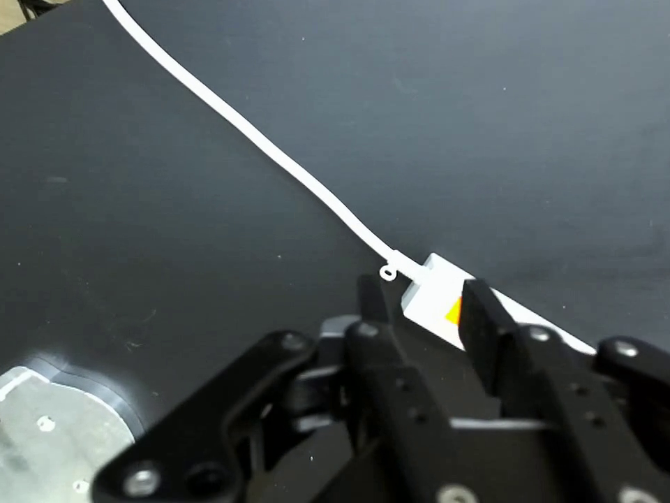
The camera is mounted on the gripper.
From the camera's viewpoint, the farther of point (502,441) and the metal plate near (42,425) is the metal plate near (42,425).
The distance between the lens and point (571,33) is 14.8 inches.
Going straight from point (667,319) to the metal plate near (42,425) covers 21.9 inches.
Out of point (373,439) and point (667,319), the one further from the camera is point (667,319).
